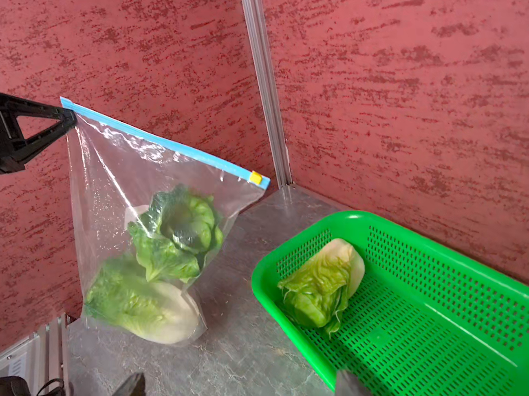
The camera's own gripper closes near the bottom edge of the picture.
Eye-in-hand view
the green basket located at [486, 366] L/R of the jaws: right
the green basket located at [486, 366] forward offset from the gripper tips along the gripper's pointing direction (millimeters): 196
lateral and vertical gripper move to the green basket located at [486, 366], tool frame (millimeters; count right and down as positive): [335, 224]
